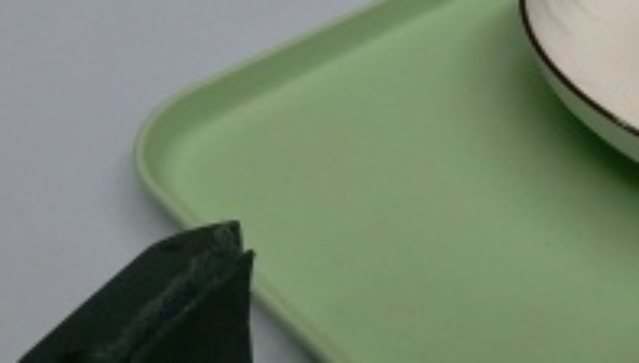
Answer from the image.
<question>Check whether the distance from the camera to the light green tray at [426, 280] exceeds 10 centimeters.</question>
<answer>yes</answer>
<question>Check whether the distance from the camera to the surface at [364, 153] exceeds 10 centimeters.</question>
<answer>yes</answer>
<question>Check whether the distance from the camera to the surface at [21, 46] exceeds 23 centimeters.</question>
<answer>yes</answer>
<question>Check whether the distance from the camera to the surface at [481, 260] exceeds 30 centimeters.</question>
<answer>no</answer>
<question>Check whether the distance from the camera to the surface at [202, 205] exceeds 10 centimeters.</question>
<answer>yes</answer>
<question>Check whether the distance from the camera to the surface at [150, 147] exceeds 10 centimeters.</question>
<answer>yes</answer>
